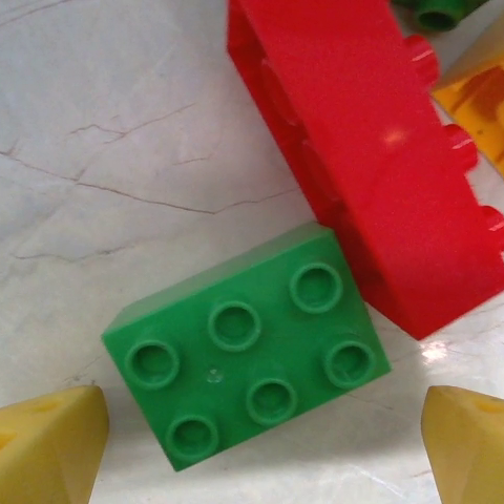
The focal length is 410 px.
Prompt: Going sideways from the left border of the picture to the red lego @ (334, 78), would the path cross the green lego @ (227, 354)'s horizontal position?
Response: yes

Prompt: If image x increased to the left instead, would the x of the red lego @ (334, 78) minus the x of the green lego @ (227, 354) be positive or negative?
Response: negative

